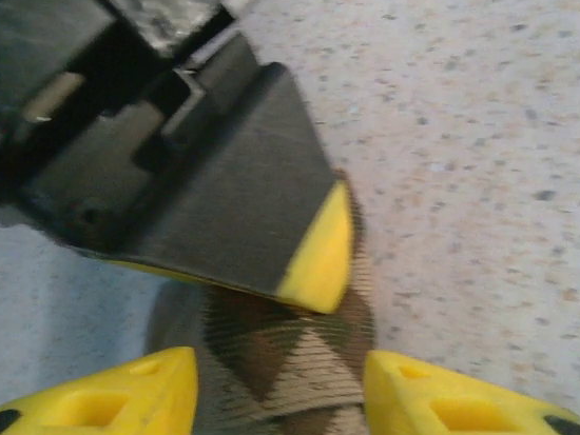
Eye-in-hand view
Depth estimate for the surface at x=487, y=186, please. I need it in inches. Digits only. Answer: 5.7
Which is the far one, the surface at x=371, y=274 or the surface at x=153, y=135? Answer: surface at x=371, y=274
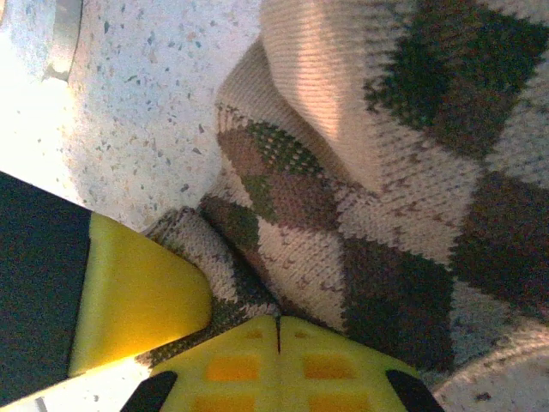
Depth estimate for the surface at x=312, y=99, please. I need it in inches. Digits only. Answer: 2.6
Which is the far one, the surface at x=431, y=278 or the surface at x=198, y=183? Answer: surface at x=198, y=183
